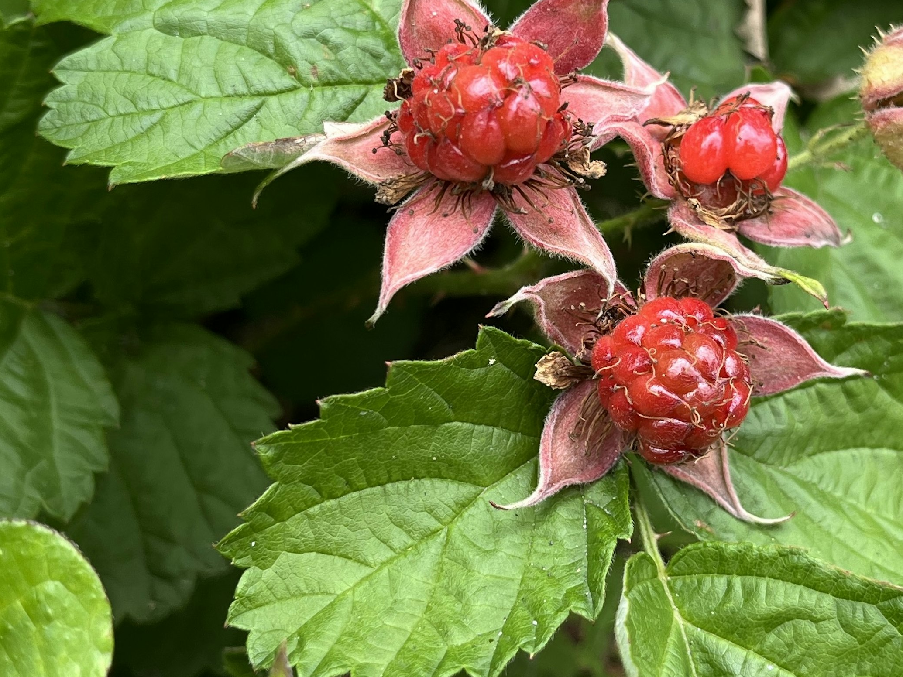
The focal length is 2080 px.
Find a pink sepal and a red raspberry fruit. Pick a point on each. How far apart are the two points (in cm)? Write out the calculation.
Pink sepal: pixel (433, 8), depth ≈ 16.2 cm
Red raspberry fruit: pixel (485, 112), depth ≈ 15.0 cm
Gap in the image plane ≈ 1.0 cm
Depth gap = 16.2 - 15.0 = 1.2 cm
Total distance = √(gap in the image plane² + depth gap²) = √(1.0² + 1.2²) = 1.6 cm
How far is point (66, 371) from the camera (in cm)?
19.2
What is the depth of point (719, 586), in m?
0.164
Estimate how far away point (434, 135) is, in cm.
15.3
